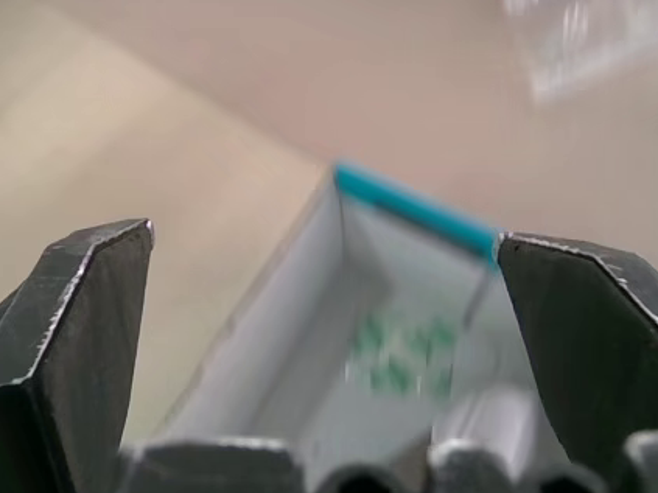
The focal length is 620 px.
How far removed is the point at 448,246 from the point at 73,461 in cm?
17.6

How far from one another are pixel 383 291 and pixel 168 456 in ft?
0.797

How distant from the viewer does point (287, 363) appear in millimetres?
286

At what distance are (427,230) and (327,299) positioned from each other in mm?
86

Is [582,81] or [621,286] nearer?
[621,286]

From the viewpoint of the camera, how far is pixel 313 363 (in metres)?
0.285

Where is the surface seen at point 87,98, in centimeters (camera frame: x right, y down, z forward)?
(-14.2, -8.7, 35.2)

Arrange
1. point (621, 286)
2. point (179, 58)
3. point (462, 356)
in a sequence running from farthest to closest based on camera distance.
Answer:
point (179, 58) → point (462, 356) → point (621, 286)

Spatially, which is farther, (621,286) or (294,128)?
(294,128)

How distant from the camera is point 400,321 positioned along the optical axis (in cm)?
28.5

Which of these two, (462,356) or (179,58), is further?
(179,58)

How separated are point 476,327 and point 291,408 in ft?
0.293

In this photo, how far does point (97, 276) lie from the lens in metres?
0.074

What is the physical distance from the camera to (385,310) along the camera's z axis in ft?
0.944

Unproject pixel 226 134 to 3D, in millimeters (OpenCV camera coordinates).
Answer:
(-57, -63, 341)

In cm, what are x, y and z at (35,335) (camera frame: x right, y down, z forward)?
(-3.0, 0.9, 6.1)

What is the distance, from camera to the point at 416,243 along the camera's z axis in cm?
23.6

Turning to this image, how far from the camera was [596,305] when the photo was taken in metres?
0.079

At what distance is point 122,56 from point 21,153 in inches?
3.25

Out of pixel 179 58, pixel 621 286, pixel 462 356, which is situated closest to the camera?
pixel 621 286

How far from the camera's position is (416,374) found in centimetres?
27.7

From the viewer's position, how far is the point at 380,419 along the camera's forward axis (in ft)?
0.890

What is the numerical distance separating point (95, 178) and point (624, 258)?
1.015 ft
